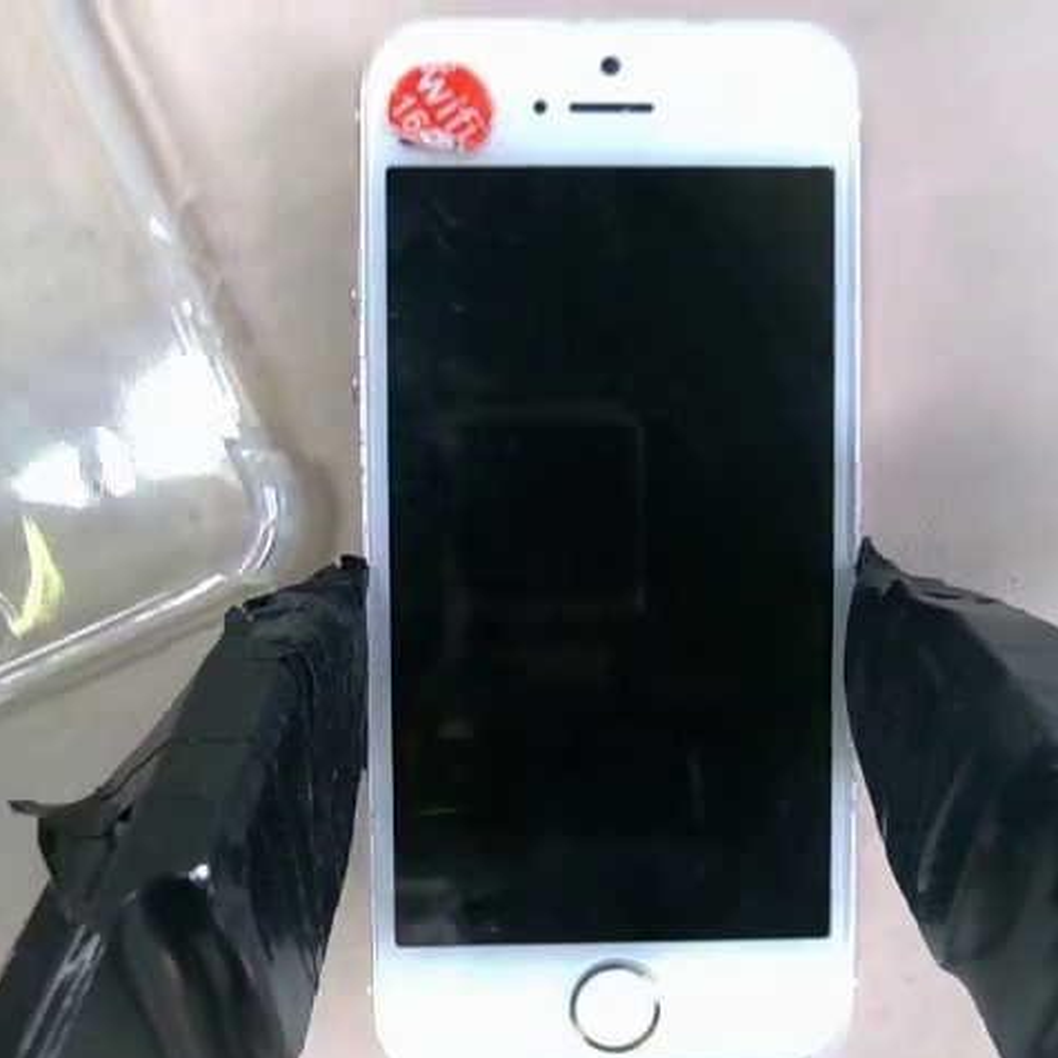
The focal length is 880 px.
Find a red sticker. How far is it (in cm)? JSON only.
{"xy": [441, 105], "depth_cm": 9.3}
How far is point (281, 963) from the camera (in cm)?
6.7
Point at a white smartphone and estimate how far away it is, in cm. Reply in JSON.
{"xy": [607, 250], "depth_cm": 9.3}
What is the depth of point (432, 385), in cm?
9.5
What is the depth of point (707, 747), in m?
0.094
